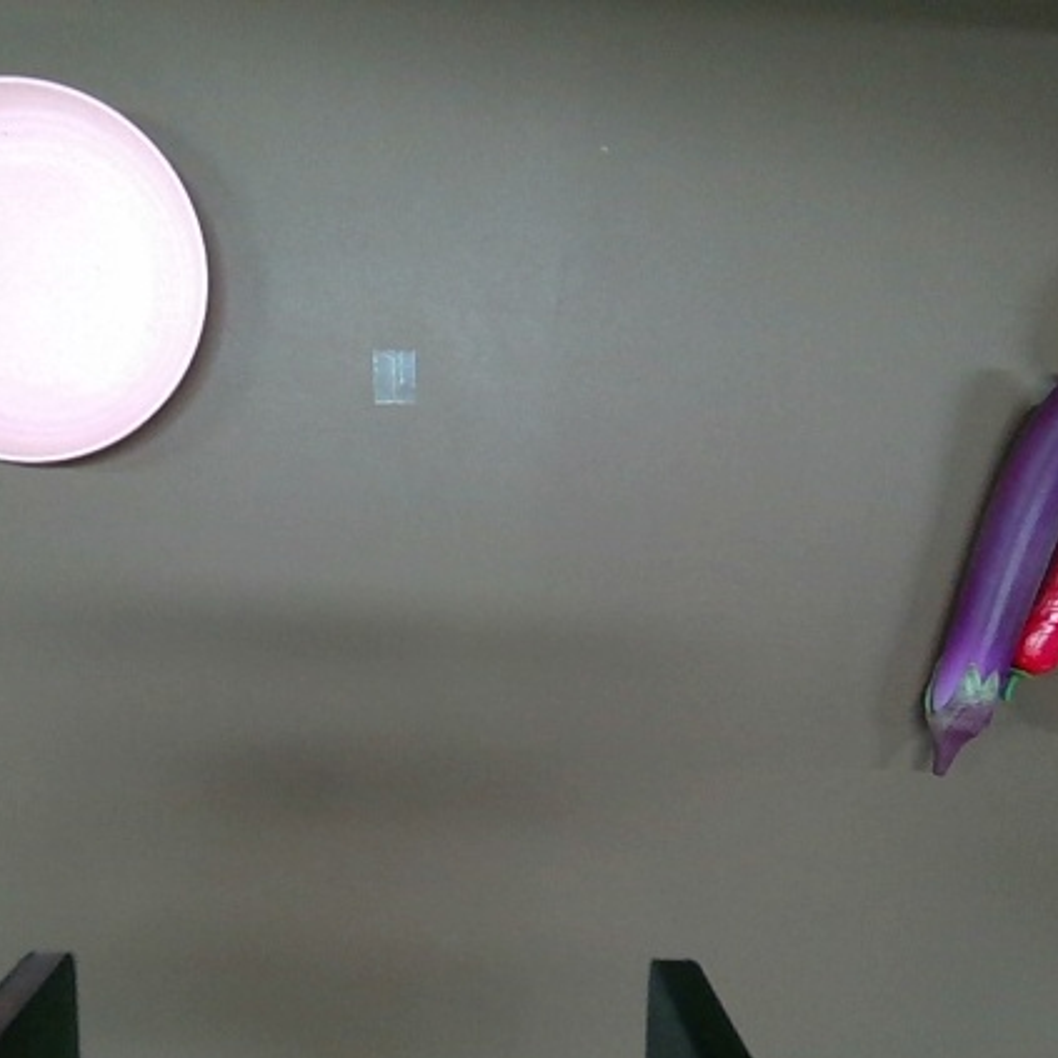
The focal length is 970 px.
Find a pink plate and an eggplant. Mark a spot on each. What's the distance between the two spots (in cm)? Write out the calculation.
Pink plate: pixel (16, 238), depth ~ 53.1 cm
Eggplant: pixel (1051, 456), depth ~ 53.6 cm
Difference across the image ~ 58.7 cm
Depth difference = 53.6 - 53.1 = 0.5 cm
Straight-line distance = sqrt(difference across the image**2 + depth difference**2) = sqrt(58.7**2 + 0.5**2) = 58.7 cm
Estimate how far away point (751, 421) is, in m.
0.568
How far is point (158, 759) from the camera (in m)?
0.591
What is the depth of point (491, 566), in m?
0.577
